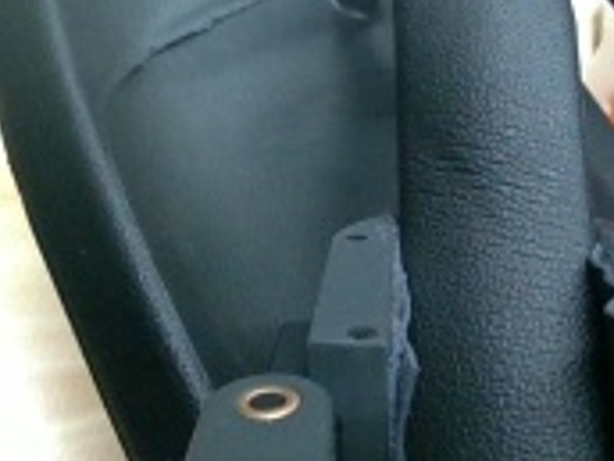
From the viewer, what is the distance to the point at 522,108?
4.07 inches

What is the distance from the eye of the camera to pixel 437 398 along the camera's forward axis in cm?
8.7

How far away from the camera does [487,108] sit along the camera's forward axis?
4.05 inches

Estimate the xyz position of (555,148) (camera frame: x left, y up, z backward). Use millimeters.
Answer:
(-33, 11, -100)

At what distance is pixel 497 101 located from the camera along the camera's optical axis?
0.104 m

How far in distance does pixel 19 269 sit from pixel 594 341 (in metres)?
0.176

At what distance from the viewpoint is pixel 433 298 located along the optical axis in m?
0.092

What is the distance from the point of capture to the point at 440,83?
0.107 m

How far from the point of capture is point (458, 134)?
101 mm

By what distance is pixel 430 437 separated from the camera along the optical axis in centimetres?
8.5

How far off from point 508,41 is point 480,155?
0.071 ft

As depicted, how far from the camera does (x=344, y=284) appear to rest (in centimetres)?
8.8

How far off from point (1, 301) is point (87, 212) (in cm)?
12.3

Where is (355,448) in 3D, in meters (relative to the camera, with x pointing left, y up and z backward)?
(-0.005, -0.021, -0.075)

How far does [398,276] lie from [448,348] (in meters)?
0.010

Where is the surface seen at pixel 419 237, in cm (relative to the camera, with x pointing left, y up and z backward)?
(-1.4, -0.1, -9.7)
